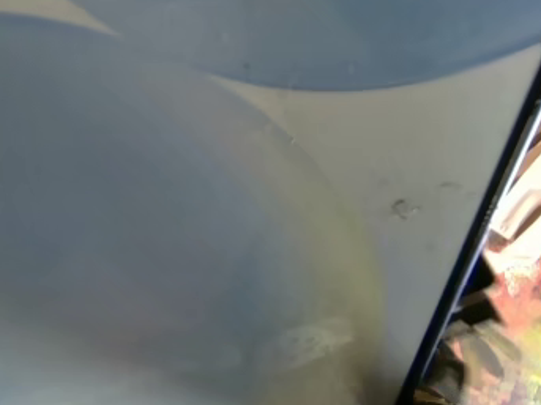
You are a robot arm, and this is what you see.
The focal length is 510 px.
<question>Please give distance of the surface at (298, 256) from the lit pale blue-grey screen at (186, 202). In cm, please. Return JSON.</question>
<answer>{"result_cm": 1.7}</answer>
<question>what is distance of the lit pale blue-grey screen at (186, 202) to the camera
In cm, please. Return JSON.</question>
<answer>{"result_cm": 6.4}</answer>
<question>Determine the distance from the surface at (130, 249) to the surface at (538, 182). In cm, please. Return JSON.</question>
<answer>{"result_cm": 96.9}</answer>
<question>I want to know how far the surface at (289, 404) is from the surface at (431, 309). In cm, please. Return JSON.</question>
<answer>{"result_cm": 2.8}</answer>
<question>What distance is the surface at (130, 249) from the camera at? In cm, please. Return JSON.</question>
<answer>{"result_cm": 6.7}</answer>
